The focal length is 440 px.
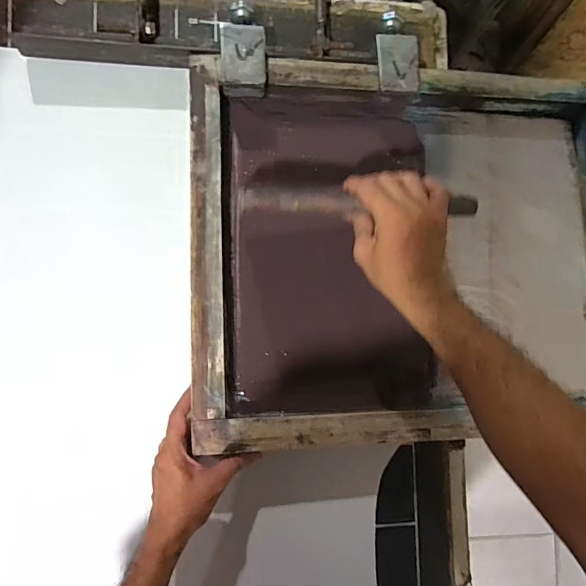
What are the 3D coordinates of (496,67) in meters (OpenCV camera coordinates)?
(0.681, -0.752, 1.476)

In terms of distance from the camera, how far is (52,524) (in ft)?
1.875

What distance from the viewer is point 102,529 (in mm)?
601

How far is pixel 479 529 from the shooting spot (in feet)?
4.212

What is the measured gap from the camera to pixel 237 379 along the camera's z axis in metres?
0.525

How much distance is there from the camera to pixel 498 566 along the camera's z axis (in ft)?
4.092

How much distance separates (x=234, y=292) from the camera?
541 mm

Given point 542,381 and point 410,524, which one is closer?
point 542,381

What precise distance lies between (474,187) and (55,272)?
0.565 meters

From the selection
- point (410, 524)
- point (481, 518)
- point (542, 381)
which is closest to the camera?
point (542, 381)

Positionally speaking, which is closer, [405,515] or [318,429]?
[318,429]

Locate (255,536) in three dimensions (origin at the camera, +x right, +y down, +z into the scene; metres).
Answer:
(-0.045, 0.299, 0.532)

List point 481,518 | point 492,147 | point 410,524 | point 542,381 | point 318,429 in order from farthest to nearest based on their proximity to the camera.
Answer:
point 481,518, point 492,147, point 410,524, point 318,429, point 542,381

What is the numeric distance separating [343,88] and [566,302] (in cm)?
41.6

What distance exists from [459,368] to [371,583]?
0.332m

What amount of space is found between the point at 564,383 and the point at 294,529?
0.405 m

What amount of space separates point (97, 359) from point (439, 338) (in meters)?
0.468

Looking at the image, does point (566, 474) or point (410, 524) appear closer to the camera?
point (566, 474)

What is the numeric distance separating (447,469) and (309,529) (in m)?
0.193

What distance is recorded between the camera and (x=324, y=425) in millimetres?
498

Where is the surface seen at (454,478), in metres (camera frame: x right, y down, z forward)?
(0.211, 0.241, 0.563)

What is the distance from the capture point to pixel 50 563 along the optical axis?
1.844 feet

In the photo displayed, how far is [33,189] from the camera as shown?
0.555 metres
